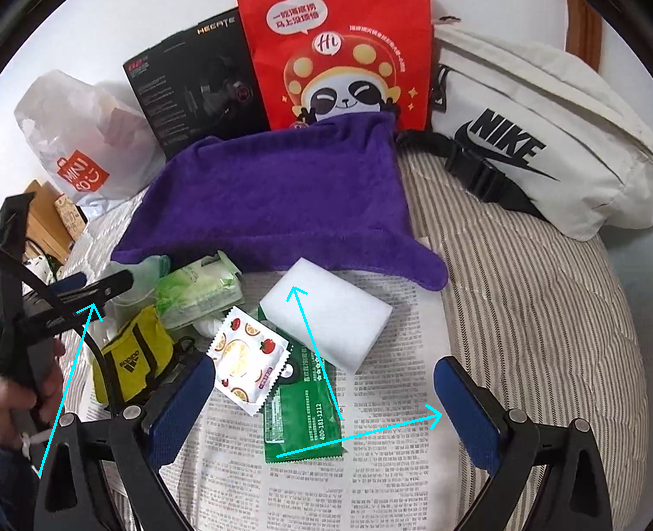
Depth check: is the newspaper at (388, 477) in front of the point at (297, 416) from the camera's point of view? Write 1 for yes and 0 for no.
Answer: 1
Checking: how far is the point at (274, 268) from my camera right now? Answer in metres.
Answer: ~0.240 metres.
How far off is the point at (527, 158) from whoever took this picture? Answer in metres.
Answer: ~0.213 metres.
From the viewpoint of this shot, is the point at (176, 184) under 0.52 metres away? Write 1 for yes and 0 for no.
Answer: 1
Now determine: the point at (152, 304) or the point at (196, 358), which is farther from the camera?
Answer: The point at (152, 304).
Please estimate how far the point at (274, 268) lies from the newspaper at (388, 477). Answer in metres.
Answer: ~0.196 metres.
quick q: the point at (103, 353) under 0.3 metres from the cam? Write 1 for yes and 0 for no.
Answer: 1
